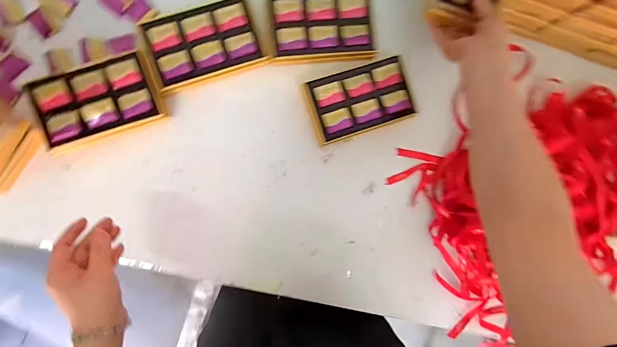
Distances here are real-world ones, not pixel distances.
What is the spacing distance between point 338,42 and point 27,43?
0.457m

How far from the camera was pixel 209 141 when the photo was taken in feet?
1.708

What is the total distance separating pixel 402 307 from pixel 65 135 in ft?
1.904

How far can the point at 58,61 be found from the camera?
1.627 ft

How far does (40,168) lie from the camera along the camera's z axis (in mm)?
493

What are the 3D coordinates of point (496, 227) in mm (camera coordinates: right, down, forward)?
(186, 54, 329)

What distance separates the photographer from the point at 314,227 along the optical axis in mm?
548

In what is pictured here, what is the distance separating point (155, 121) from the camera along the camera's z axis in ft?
1.630

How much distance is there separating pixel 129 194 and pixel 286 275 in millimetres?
279

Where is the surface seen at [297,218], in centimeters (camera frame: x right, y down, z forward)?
(-1.8, 7.4, 54.8)

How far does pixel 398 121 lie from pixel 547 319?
348 millimetres

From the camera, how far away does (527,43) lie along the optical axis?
1.967ft

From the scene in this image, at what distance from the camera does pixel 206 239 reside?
0.534 metres

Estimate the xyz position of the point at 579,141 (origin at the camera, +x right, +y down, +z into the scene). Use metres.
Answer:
(0.455, -0.054, 0.557)

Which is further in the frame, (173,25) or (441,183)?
(441,183)

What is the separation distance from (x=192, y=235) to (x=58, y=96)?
0.888ft

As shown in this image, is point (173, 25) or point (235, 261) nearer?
point (173, 25)

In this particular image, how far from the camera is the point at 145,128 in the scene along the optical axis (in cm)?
49.8

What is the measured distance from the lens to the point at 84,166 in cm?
50.7

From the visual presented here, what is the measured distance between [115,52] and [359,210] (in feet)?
1.476

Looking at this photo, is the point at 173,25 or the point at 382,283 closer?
the point at 173,25
